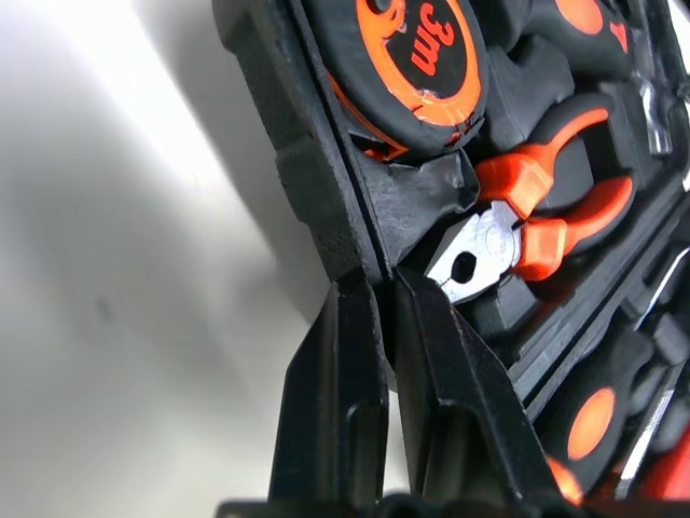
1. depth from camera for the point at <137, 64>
About 11.4 centimeters.
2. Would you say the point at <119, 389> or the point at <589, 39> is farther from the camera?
The farther one is the point at <589, 39>.
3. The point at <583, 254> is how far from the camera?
It's about 15.1 centimeters away.
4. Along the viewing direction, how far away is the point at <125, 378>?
Close to 9.5 centimeters.
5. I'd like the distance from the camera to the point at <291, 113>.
8.8 centimeters or so.
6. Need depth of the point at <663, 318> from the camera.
Its depth is about 17.0 centimeters.
